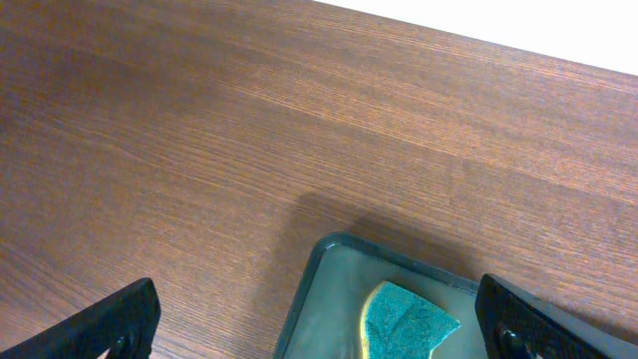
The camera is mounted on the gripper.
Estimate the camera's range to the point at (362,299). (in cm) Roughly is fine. Maybe 29 centimetres.
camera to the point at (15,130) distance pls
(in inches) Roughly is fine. 14 inches from the camera.
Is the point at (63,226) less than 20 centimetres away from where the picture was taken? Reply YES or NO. NO
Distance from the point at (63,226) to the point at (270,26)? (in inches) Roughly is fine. Approximately 12 inches.
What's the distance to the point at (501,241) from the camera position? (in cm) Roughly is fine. Roughly 30 centimetres.
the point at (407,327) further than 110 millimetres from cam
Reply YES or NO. YES
